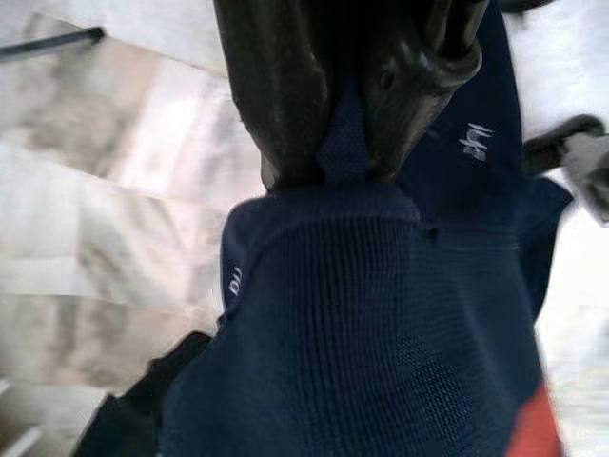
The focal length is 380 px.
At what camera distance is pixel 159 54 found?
74.3 centimetres

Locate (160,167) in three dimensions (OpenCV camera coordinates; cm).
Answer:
(-31.4, -14.9, 82.2)

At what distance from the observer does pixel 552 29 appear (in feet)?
1.977

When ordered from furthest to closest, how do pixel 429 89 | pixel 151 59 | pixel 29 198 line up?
pixel 29 198 > pixel 151 59 > pixel 429 89

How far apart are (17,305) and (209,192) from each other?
0.674m

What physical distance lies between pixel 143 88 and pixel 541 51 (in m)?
0.739

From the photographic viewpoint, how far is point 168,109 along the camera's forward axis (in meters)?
0.777

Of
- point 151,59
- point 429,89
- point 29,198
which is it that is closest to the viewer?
point 429,89

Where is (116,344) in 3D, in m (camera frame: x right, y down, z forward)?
(-0.498, 0.288, 0.997)

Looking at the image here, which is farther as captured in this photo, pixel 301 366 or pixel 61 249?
pixel 61 249

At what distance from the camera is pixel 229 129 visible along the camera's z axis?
0.763 metres

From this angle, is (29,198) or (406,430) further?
(29,198)

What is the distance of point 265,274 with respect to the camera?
70mm

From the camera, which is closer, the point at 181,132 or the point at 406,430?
the point at 406,430

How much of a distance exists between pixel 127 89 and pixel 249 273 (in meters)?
0.856

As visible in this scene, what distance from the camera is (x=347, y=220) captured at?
6.5 centimetres

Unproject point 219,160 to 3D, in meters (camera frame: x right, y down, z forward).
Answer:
(-0.177, -0.157, 0.789)

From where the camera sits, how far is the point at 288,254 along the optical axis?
0.066 metres

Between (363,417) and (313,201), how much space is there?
0.123 ft

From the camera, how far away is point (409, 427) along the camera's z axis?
6.5 cm

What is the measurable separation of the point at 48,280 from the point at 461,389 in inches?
45.10

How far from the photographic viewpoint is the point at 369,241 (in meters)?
0.066
